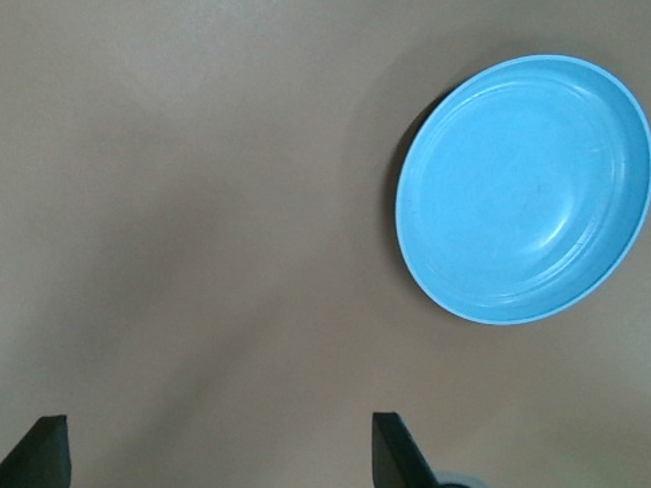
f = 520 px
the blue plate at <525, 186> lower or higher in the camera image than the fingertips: higher
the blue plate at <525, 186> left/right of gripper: right
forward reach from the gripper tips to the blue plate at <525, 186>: 235 millimetres
